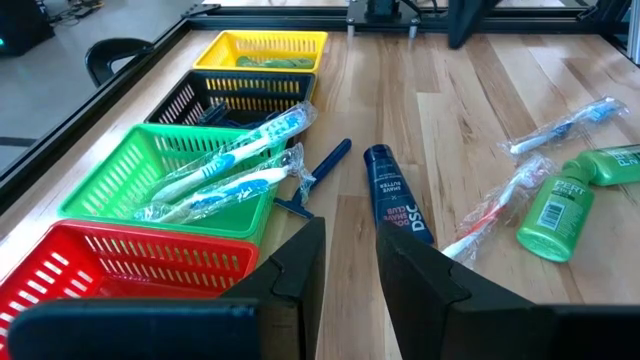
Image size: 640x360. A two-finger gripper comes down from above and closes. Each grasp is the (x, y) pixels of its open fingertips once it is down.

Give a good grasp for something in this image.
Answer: [[358, 203], [417, 190]]

